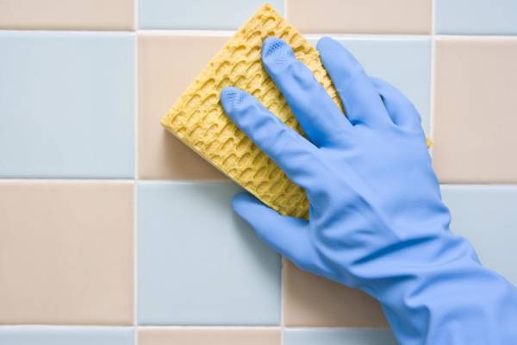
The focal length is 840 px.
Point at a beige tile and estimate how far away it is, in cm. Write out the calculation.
Position in the image: (162, 94)
Edge pixels: (167, 178), (172, 35)
Apparent span = √((172 - 167)² + (178 - 35)²) = 143 px
True span ≈ 9.7 cm
Depth = focal length × true span / apparent span = 840 × 9.7 / 143 = 57.0 cm
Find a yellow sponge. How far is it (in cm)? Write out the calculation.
Position in the image: (223, 132)
Edge pixels: (242, 185), (263, 6)
Apparent span = √((263 - 242)² + (185 - 6)²) = 180 px
True span ≈ 11.7 cm
Depth = focal length × true span / apparent span = 840 × 11.7 / 180 = 54.6 cm
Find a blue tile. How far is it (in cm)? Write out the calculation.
Position in the image: (201, 259)
Edge pixels: (139, 183), (261, 324)
Apparent span = √((261 - 139)² + (324 - 183)²) = 186 px
True span ≈ 12.8 cm
Depth = focal length × true span / apparent span = 840 × 12.8 / 186 = 57.8 cm
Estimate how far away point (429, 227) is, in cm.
53.4
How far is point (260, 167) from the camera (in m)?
0.547
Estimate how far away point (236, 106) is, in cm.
53.4
